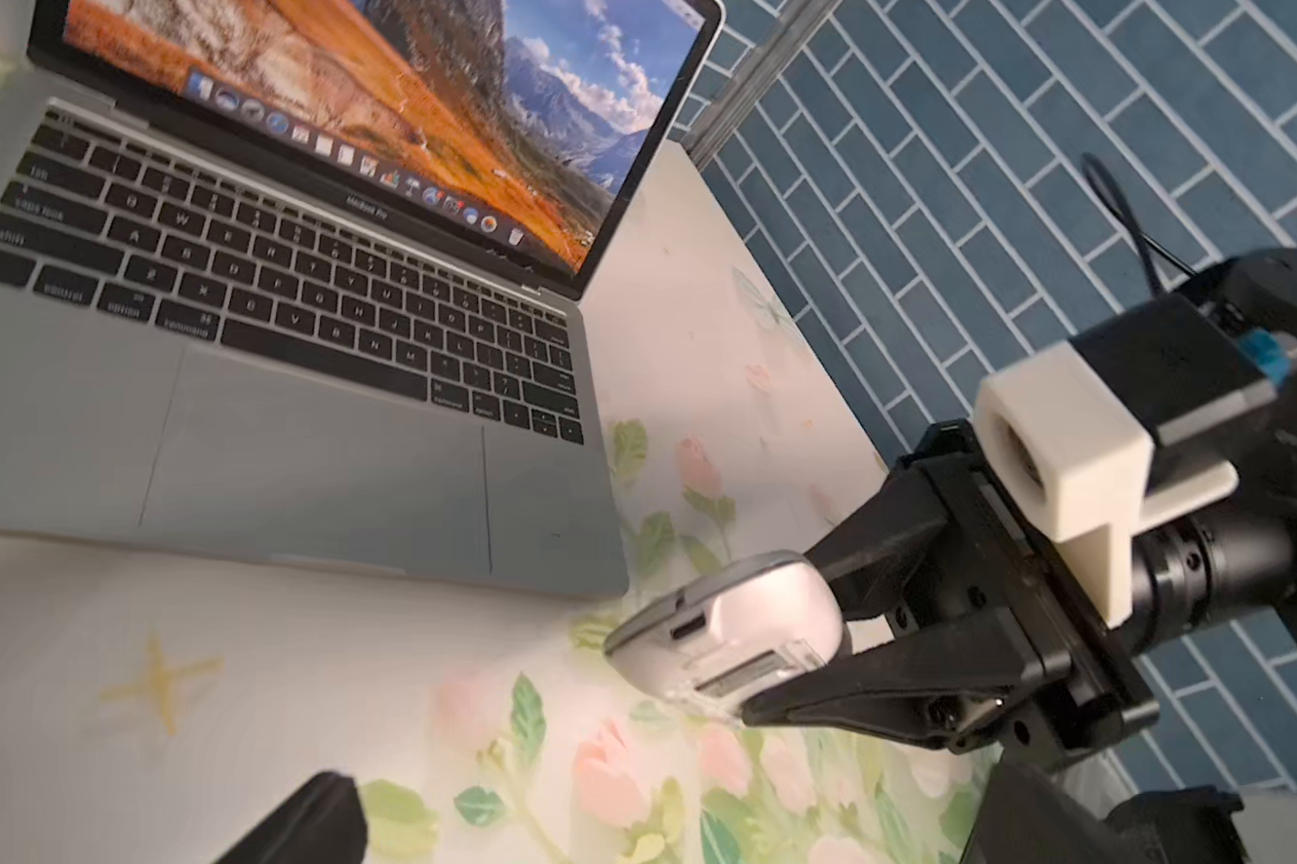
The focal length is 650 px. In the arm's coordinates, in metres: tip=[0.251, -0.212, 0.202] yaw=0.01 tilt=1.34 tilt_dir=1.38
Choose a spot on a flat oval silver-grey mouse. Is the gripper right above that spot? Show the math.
Flat oval silver-grey mouse: pixel (719, 631)
Going straight down, the gripper lands: below the picture
Offset right in the picture ≈ 0.048 m
Offset up in the picture ≈ 0.053 m
Picture right, in the arm's axes = (cos(yaw), sin(yaw)) = (cos(0.01), sin(0.01)) = (1.000, 0.010)
Picture up, in the arm's axes = (-sin(yaw), cos(yaw)) = (-0.010, 1.000)
Move = offset right × picture right + offset up × picture up = 0.048 × (1.000, 0.010) + 0.053 × (-0.010, 1.000) = (0.047, 0.053) m
Target = tip + move = (0.251, -0.212) + (0.047, 0.053) = (0.298, -0.159) m
Length of the move = √(0.047² + 0.053²) = 0.071 m
Lined up (within 0.02 m)? 0.071 ≥ 0.02, so no
